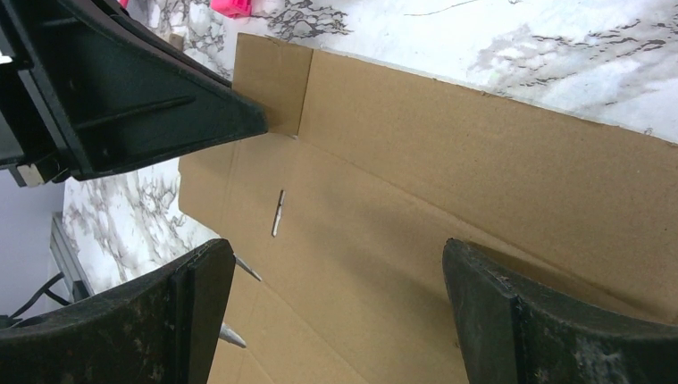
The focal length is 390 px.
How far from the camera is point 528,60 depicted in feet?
0.432

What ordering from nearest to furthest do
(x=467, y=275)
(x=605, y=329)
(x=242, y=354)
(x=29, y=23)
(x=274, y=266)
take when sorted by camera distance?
1. (x=605, y=329)
2. (x=467, y=275)
3. (x=29, y=23)
4. (x=274, y=266)
5. (x=242, y=354)

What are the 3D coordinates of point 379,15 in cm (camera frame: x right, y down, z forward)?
(1.8, -8.1, 17.7)

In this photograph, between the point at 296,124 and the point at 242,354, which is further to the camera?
the point at 242,354

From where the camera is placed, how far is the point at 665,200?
4.12 inches

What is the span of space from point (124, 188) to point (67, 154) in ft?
0.960

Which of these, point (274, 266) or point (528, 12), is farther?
point (274, 266)

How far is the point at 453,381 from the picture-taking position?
0.150m

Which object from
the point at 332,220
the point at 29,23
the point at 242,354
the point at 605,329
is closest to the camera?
the point at 605,329

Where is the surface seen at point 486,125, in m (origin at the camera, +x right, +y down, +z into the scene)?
(0.054, -0.024, 0.140)

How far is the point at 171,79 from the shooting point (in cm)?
16.5

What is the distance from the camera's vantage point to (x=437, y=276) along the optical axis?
0.509ft

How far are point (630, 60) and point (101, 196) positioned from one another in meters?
0.537

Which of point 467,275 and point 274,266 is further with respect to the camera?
point 274,266

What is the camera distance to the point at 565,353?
0.062m

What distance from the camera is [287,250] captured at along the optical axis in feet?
0.725

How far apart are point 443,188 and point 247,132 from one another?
0.305 ft

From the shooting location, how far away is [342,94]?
19.0 cm

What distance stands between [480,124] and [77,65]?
0.516ft

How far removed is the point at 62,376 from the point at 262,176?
0.582 ft

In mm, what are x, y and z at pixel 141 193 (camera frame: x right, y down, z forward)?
(-197, 1, 391)

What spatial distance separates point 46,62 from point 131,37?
0.032 metres

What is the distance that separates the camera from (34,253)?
691 millimetres
